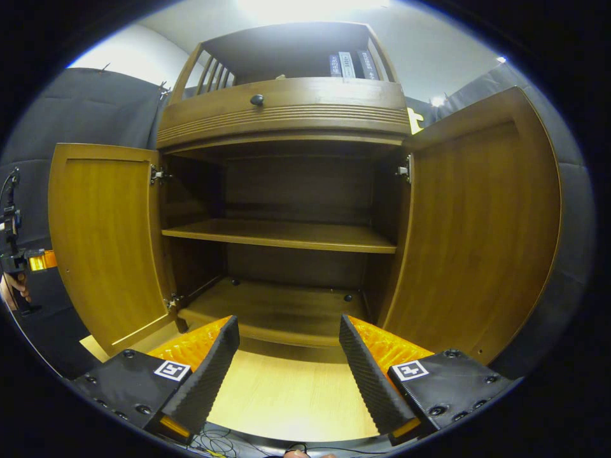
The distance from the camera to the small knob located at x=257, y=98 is 31 centimeters.
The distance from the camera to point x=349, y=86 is 30 centimeters.
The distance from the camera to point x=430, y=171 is 24 centimeters.
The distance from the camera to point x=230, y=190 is 70 centimeters.
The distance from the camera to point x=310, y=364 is 44 centimeters.
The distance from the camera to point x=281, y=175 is 67 centimeters.
